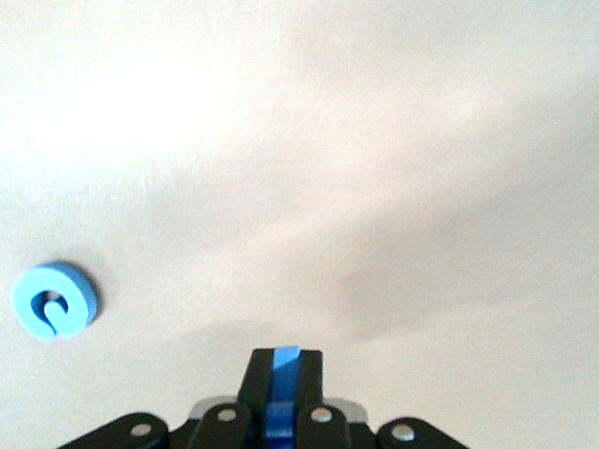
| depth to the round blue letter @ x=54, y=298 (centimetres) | 20.7 |
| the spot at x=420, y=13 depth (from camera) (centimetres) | 16.1 |
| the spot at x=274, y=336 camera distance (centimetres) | 20.5 |
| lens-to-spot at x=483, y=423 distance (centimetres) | 20.9 |
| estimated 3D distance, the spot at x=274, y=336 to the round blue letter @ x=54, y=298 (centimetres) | 9.3 |
